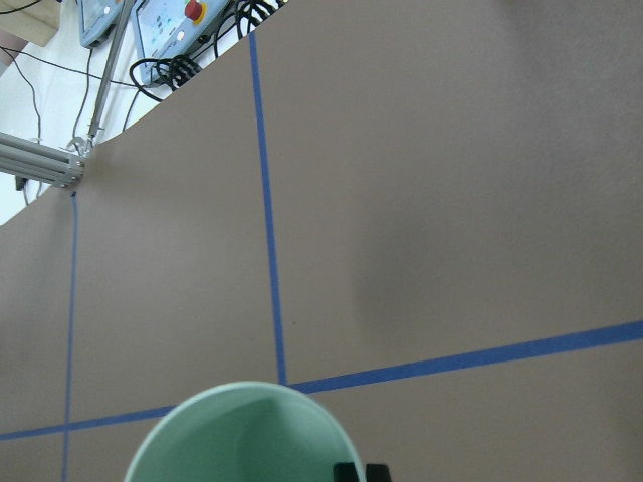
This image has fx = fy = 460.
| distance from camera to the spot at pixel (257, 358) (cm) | 44.1 |
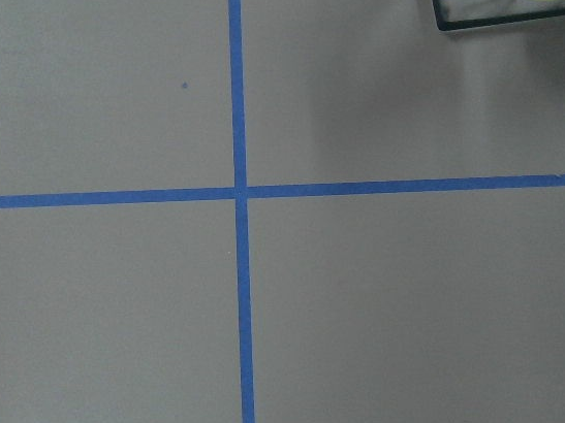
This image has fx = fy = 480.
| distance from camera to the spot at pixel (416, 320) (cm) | 39.3 |
